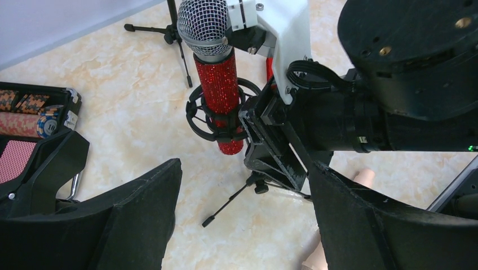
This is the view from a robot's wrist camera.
Of the red microphone at pixel (201,14) and the stand at pixel (169,31), the one closer to the gripper's fingertips is the red microphone.
